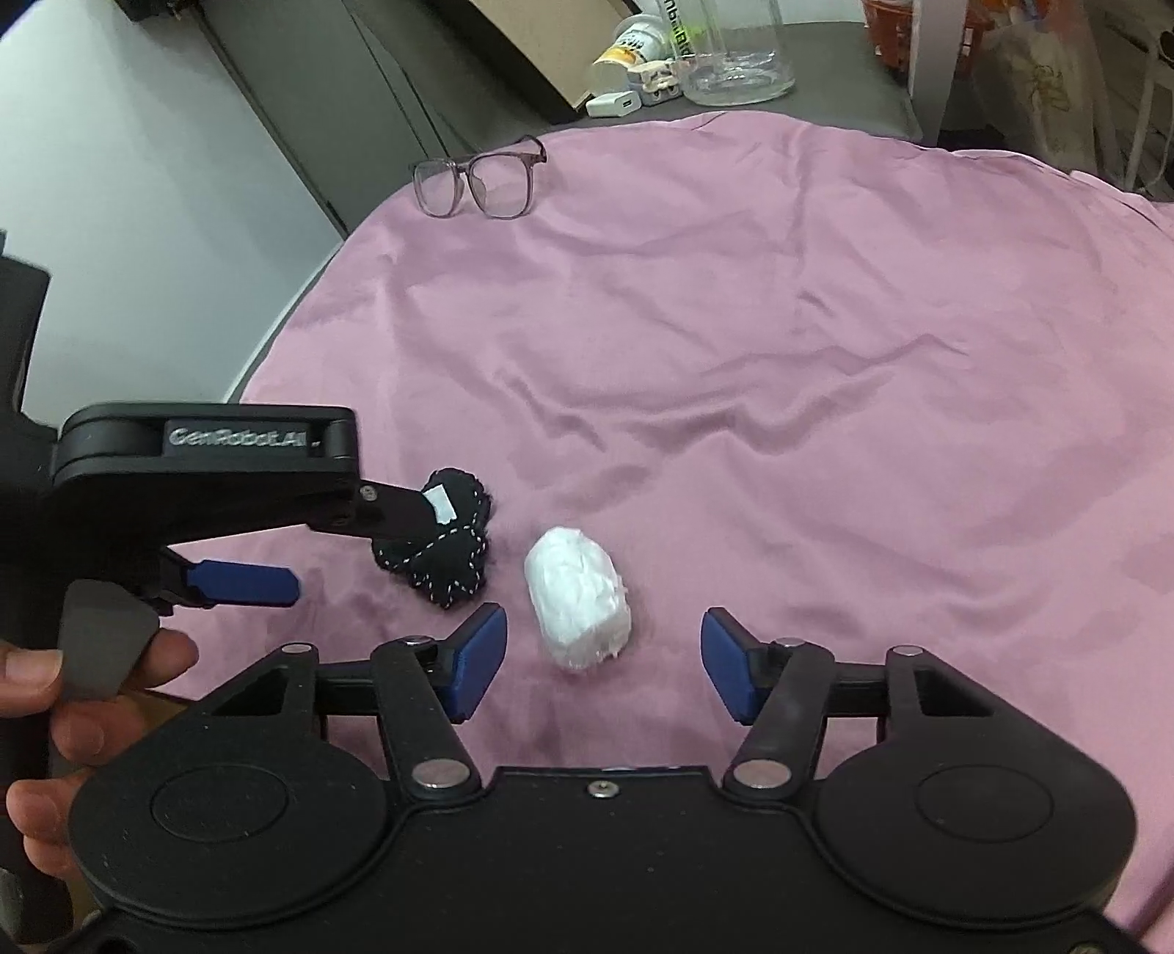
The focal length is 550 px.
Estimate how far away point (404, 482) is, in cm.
26.2
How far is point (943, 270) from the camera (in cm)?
21.9
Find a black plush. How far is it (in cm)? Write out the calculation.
Position in the image: (442, 568)
Opposite edges: (409, 584), (489, 495)
Span in the image = sqrt((489 - 409)**2 + (584 - 495)**2) = 120 px
Actual span ~ 5.2 cm
Distance = focal length * actual span / span in the image = 550 * 5.2 / 120 = 23.8 cm
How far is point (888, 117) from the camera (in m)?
0.359
